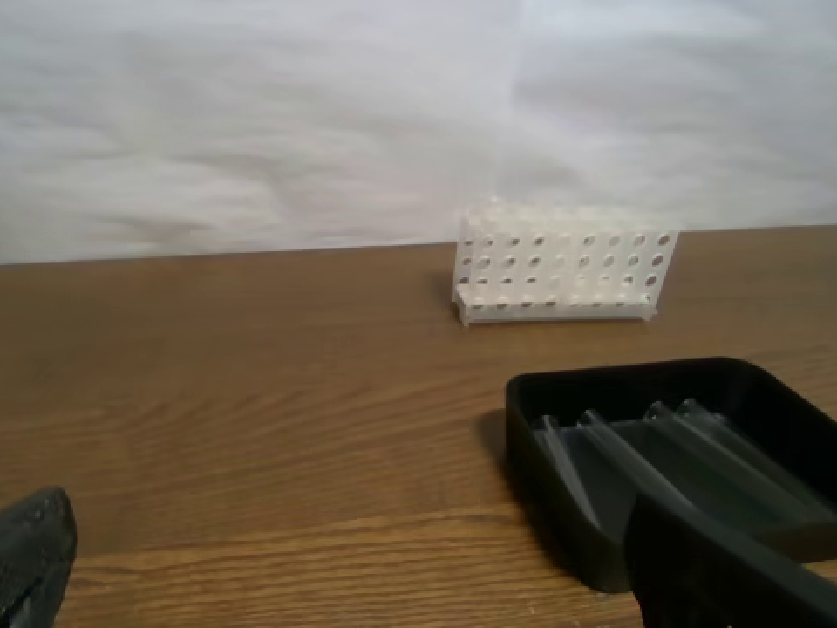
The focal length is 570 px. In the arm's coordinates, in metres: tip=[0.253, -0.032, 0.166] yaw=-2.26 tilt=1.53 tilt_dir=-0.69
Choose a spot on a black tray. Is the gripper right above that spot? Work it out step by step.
Black tray: at (804, 442)
Where the gripper would land: below the picture
Error right in the picture ≈ 0.275 m
Error up in the picture ≈ 0.199 m
Picture right, in the arm's axes = (cos(yaw), sin(yaw)) = (cos(-2.26), sin(-2.26)) = (-0.636, -0.772)
Picture up, in the arm's axes = (-sin(yaw), cos(yaw)) = (0.772, -0.636)
Move = error right × picture right + error up × picture up = 0.275 × (-0.636, -0.772) + 0.199 × (0.772, -0.636) = (-0.021, -0.339) m
Goal = tip + move = (0.253, -0.032) + (-0.021, -0.339) = (0.232, -0.371) m
Distance to move = √((-0.021)² + (-0.339)²) = 0.340 m
Lined up (within 0.02 m)? 0.340 ≥ 0.02, so no
